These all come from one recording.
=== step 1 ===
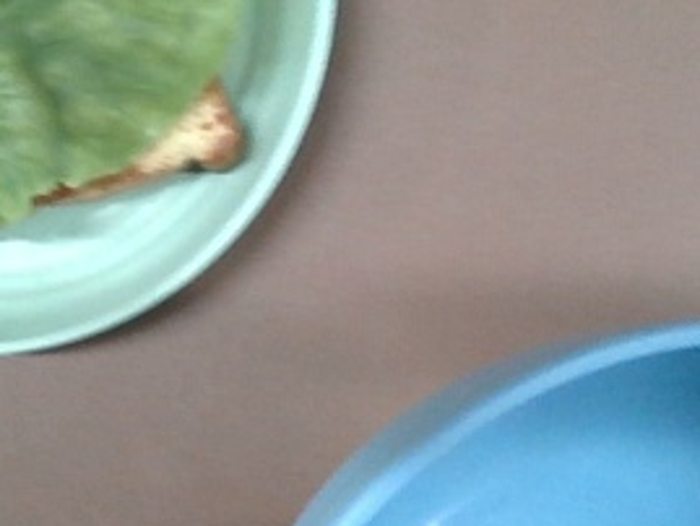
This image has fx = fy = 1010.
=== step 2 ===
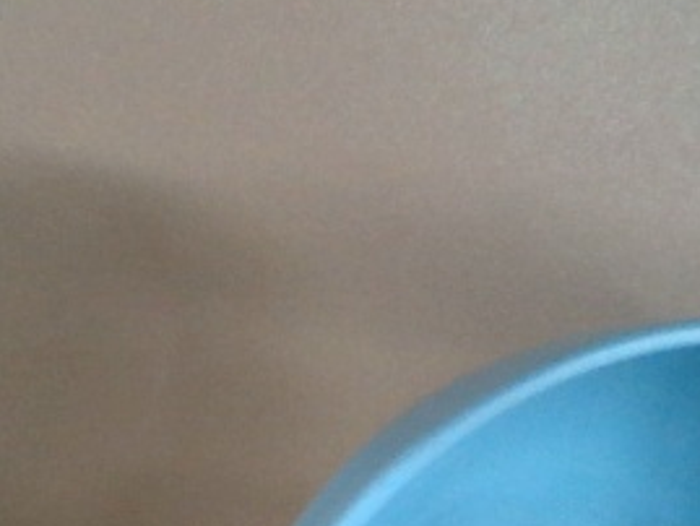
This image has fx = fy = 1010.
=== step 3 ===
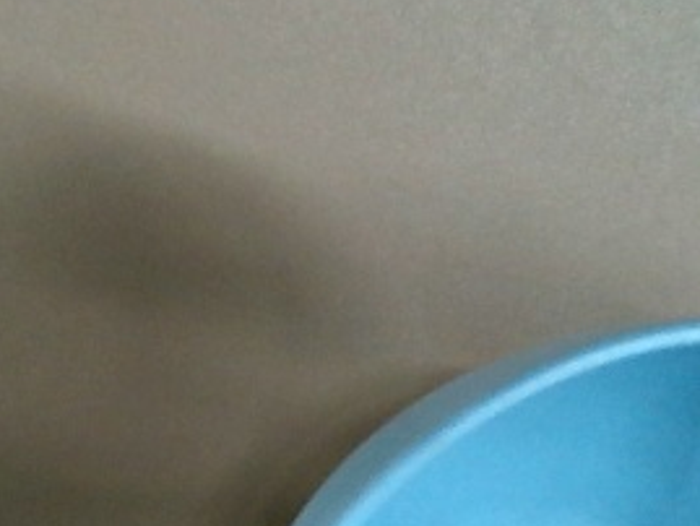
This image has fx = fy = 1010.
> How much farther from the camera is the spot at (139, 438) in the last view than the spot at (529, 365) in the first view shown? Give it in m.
0.132 metres
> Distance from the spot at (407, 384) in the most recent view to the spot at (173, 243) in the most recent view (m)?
0.080 metres
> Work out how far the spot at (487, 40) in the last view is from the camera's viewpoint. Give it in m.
0.268 metres
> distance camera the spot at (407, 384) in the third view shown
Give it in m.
0.292 metres
